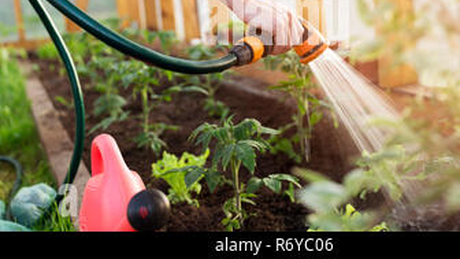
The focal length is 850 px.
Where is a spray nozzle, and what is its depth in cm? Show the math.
Location: (262, 50)
Opposite edges: (232, 52), (326, 41)
Span in pixels = √((326 − 232)² + (52 − 41)²) = 95 px
True span ≈ 19.6 cm
Depth = focal length × true span ÷ span in pixels = 850 × 19.6 ÷ 95 = 175.4 cm
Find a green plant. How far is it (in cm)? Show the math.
Location: (236, 159)
Opposite edges: (223, 119), (249, 215)
Span in pixels = √((249 − 223)² + (215 − 119)²) = 99 px
True span ≈ 22.3 cm
Depth = focal length × true span ÷ span in pixels = 850 × 22.3 ÷ 99 = 191.5 cm
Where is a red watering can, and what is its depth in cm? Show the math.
Location: (118, 195)
Opposite edges: (92, 143), (144, 230)
Span in pixels = √((144 − 92)² + (230 − 143)²) = 101 px
True span ≈ 20.2 cm
Depth = focal length × true span ÷ span in pixels = 850 × 20.2 ÷ 101 = 170.0 cm
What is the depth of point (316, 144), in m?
2.449
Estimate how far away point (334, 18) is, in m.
2.962
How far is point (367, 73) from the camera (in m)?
2.718
